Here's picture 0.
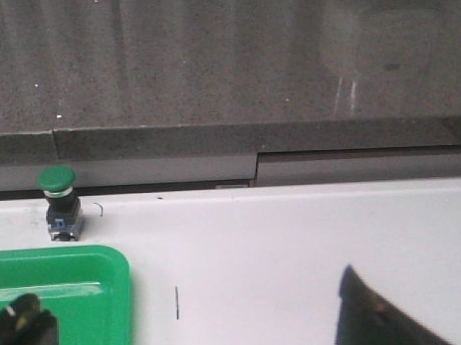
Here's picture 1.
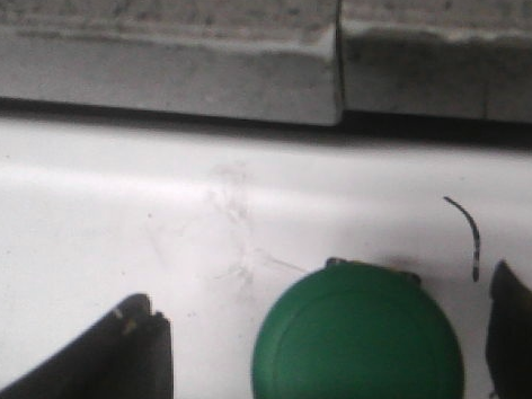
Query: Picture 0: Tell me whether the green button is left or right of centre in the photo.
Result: left
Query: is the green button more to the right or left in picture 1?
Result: right
